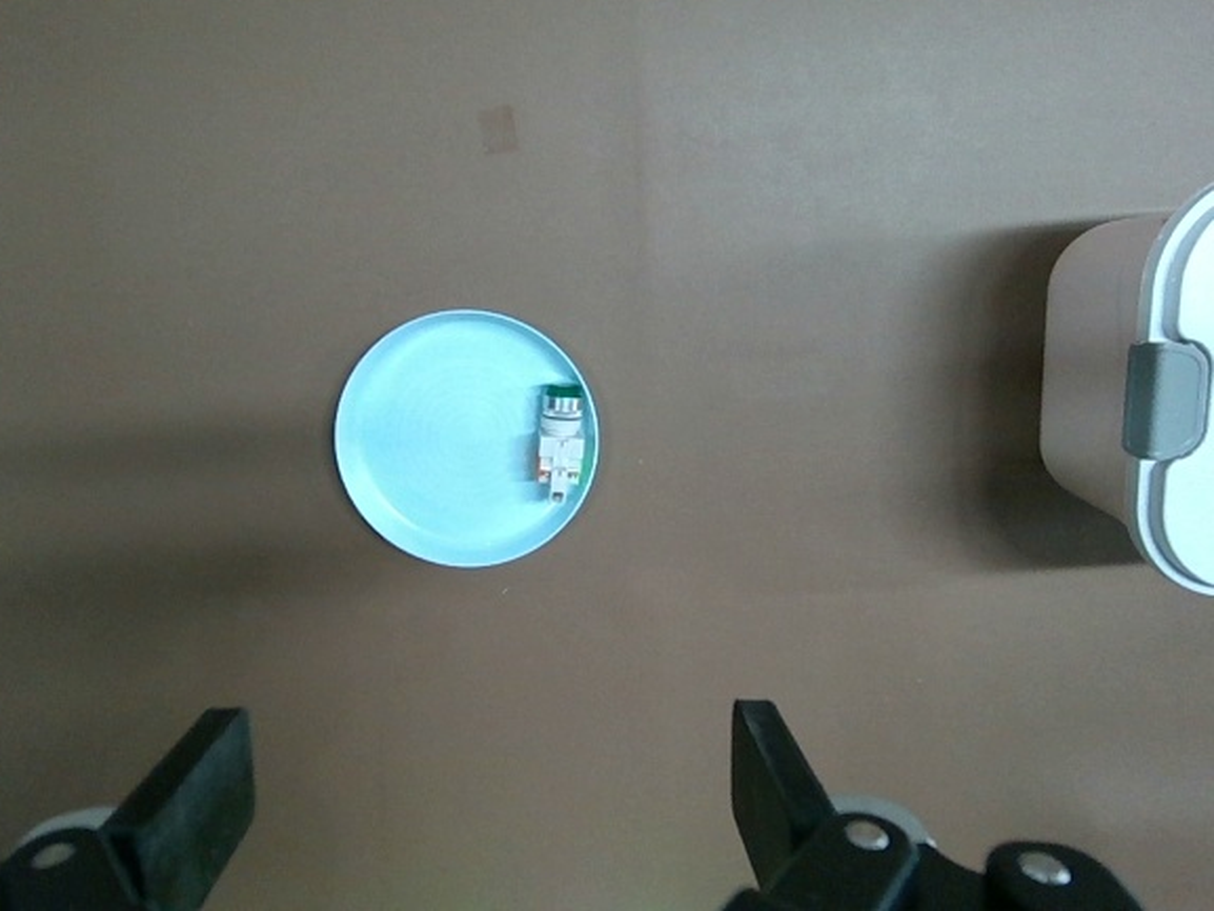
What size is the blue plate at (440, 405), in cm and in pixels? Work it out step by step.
Real size: about 18.5 cm
Edges: (373, 345), (558, 530)
Size in pixels = sqrt((558 - 373)^2 + (530 - 345)^2) = 262 px
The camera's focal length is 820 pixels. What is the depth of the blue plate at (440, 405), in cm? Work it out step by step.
Depth = focal length * real size / size in pixels = 820 * 18.5 / 262 = 57.9 cm
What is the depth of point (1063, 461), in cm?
55.7
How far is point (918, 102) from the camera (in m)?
0.551
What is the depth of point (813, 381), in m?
0.585
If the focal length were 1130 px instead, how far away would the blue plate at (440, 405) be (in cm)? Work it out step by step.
Depth = focal length * real size / size in pixels = 1130 * 18.5 / 262 = 79.8 cm
